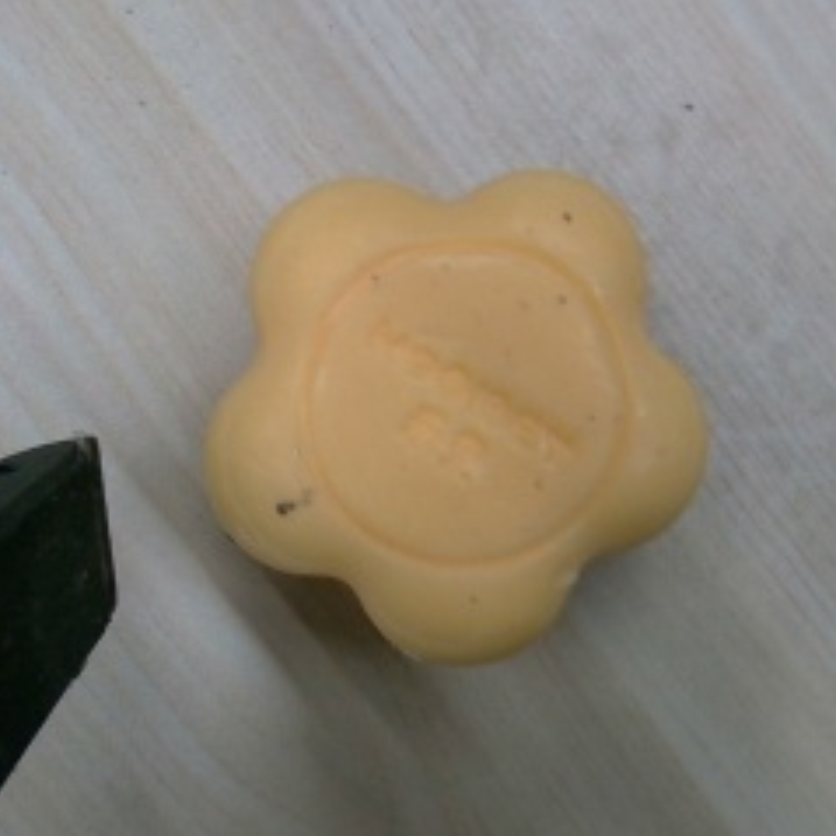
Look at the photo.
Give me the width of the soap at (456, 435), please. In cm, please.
6.0 centimetres
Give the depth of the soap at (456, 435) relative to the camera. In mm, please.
89 millimetres
